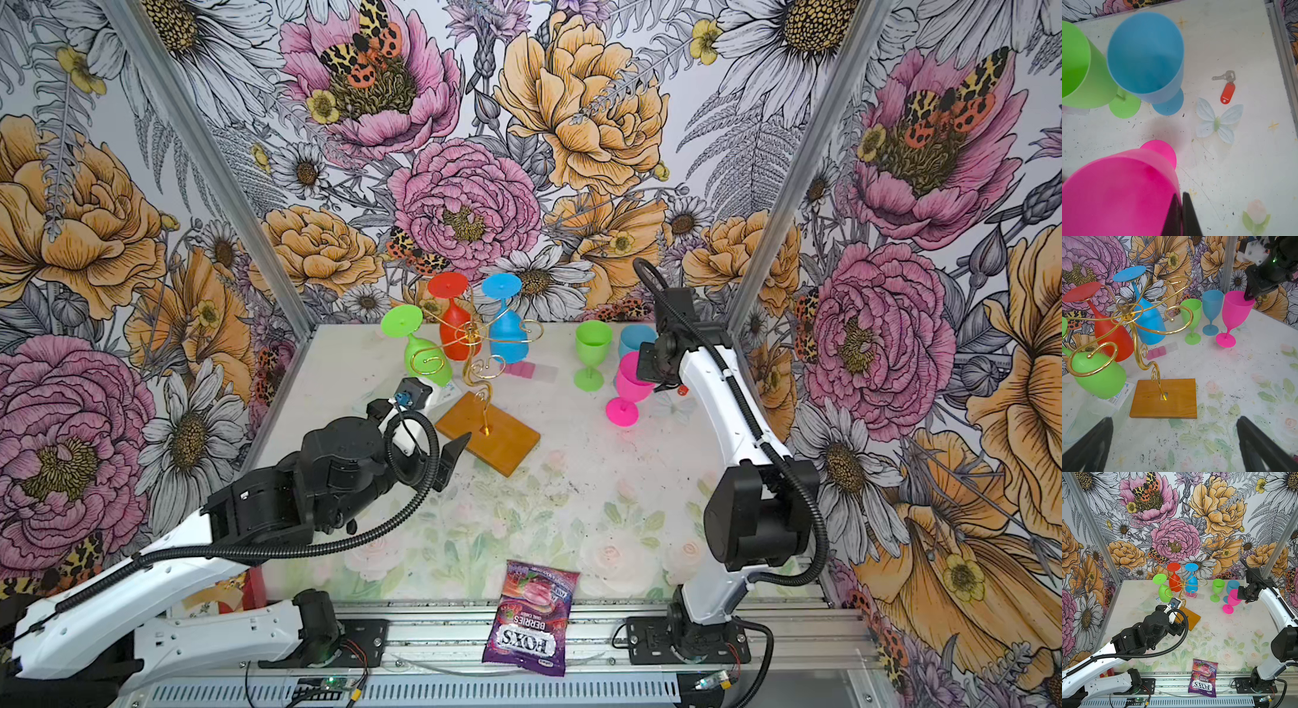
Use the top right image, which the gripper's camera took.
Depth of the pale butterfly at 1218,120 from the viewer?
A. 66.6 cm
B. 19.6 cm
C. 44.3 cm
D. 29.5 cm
D
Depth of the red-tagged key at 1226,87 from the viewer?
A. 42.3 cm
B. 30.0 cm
B
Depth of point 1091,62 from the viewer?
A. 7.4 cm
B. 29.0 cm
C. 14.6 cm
C
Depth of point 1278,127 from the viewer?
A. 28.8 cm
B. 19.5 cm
A
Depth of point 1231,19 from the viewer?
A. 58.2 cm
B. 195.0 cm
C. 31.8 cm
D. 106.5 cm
C
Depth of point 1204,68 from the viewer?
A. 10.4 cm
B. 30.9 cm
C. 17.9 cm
B
